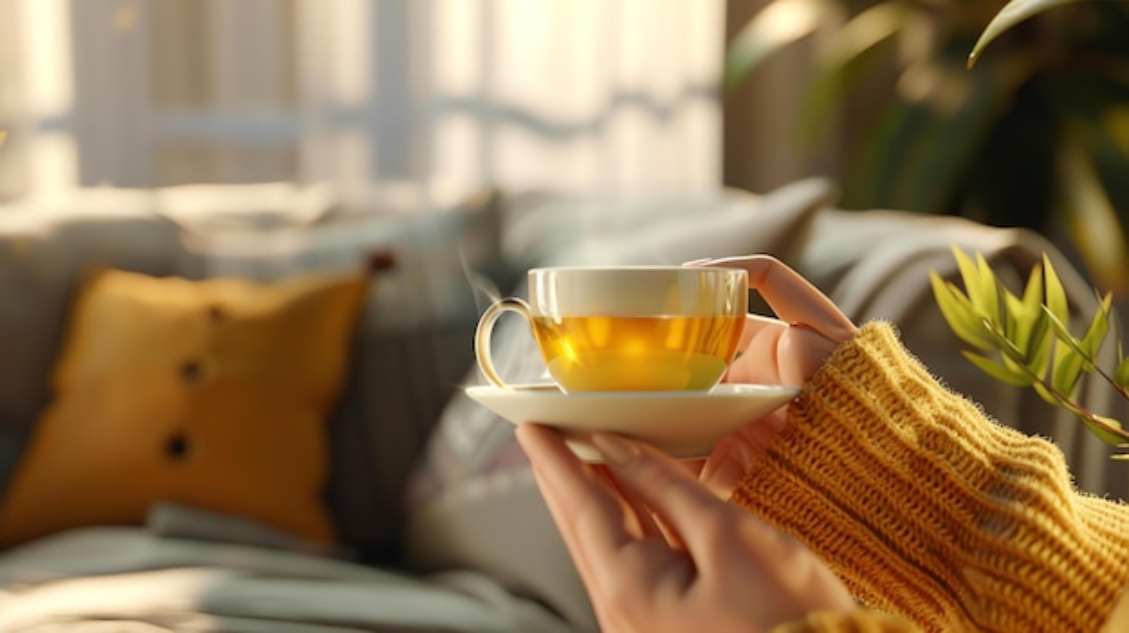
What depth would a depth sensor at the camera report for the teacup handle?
approximately 0.98 metres
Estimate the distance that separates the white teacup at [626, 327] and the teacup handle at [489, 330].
approximately 0.08 metres
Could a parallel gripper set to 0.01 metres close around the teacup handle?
nope
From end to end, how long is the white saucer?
approximately 0.14 metres
